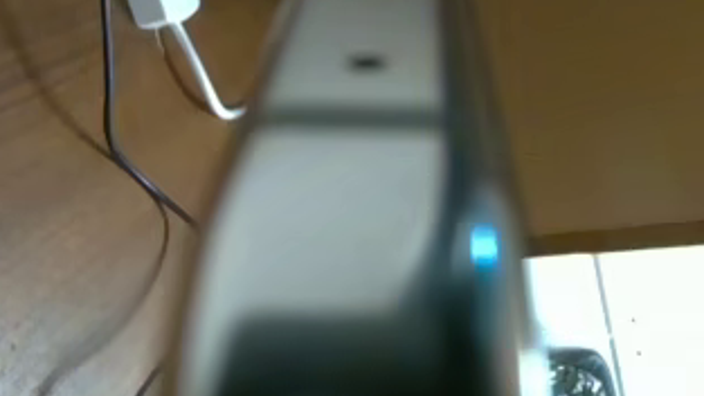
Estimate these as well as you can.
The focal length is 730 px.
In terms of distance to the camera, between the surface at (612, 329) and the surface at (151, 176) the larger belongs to the surface at (612, 329).
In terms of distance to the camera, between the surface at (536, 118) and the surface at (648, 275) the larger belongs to the surface at (648, 275).
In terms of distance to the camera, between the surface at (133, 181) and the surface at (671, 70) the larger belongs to the surface at (671, 70).
